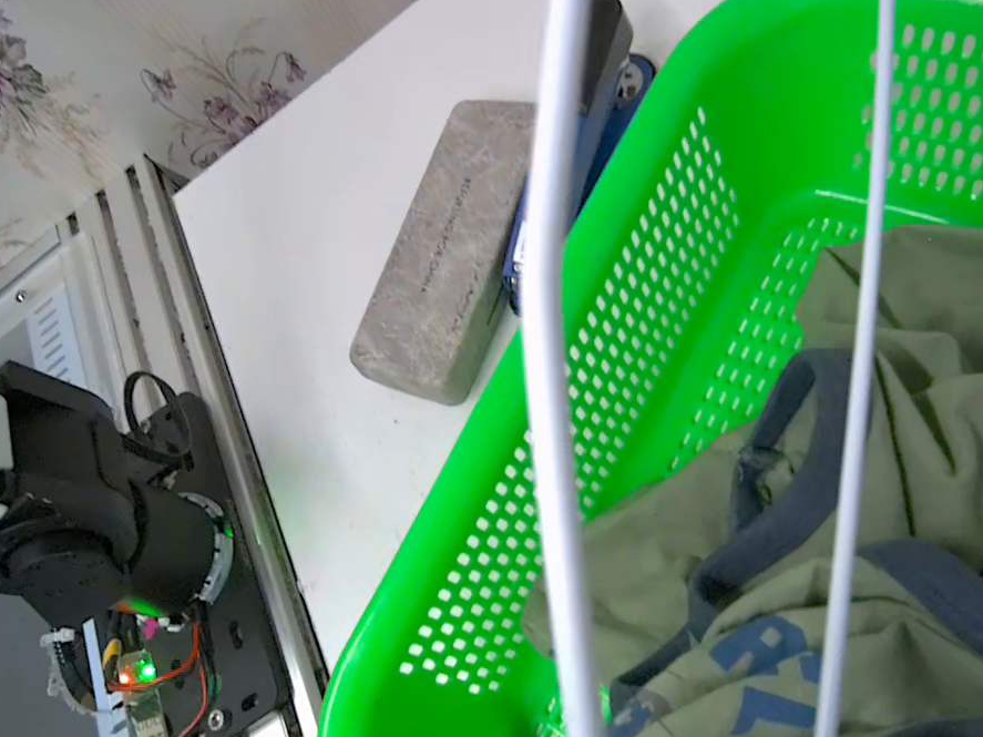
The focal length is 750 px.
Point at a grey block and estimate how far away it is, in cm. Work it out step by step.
Pixel: (426, 328)
Opposite edges: (402, 390), (517, 102)
Apparent span = sqrt((517 - 402)**2 + (390 - 102)**2) = 310 px
Physical span ~ 16.1 cm
Depth = focal length * physical span / apparent span = 750 * 16.1 / 310 = 39.0 cm
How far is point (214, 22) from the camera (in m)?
0.527
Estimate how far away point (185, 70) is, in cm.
54.3
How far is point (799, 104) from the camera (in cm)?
32.5
